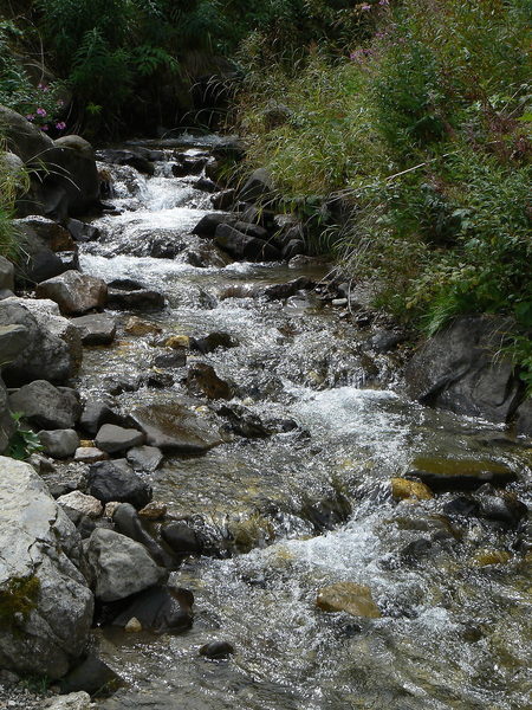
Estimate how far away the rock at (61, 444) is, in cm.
695.0
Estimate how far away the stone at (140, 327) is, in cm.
890.2
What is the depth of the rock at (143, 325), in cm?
890.2
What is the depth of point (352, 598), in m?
4.70
